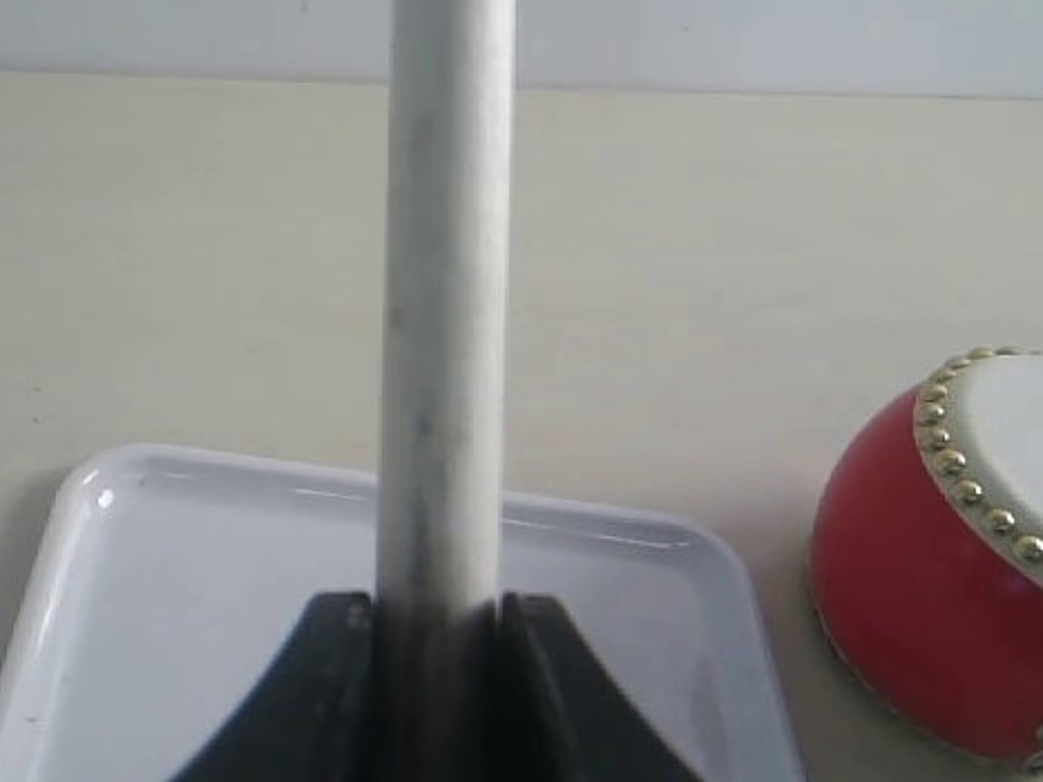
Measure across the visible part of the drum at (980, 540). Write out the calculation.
True size ≈ 13.9 cm
Edges: (980, 349), (980, 754)
Size in the image = 754 - 349 = 405 px
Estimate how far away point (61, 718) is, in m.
0.333
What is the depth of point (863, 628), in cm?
38.6
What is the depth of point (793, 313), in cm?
56.5
